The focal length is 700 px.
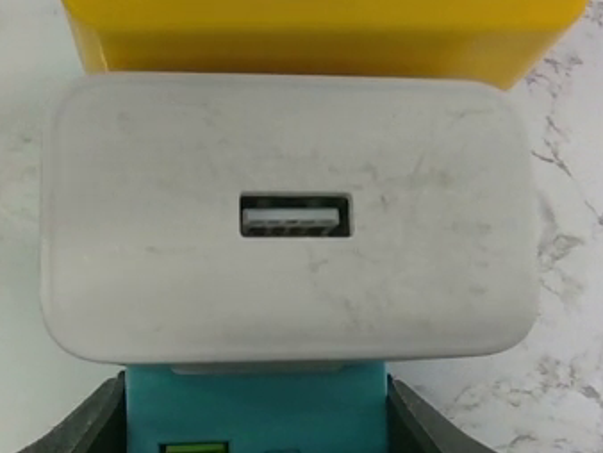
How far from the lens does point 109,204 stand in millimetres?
73

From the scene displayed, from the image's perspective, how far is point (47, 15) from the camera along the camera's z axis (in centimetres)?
16.6

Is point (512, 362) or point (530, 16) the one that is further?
point (512, 362)

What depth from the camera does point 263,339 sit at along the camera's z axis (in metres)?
0.073

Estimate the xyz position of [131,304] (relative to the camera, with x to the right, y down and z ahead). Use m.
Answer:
(-0.018, 0.008, 0.071)

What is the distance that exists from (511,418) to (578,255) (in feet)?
0.145

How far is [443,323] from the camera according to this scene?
76mm

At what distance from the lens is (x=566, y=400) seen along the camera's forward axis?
0.550ft

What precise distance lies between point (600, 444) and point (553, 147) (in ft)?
0.245

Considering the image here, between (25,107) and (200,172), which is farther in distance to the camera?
(25,107)

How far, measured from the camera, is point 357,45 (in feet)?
0.262

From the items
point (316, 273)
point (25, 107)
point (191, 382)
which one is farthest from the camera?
point (25, 107)

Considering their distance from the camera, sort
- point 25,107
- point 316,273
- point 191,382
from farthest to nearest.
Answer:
point 25,107 > point 191,382 > point 316,273

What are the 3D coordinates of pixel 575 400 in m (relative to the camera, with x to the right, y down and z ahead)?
(0.066, 0.042, 0.168)

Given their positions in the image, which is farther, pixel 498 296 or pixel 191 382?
pixel 191 382

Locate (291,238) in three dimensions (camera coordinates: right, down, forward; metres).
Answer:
(-0.001, 0.001, 0.075)

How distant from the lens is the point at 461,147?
80 millimetres

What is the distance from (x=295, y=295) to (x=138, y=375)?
0.187 feet

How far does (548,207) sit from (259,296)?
0.124 m

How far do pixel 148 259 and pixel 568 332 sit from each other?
0.130m

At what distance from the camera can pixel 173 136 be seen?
0.248ft

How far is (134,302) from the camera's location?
7.1 cm
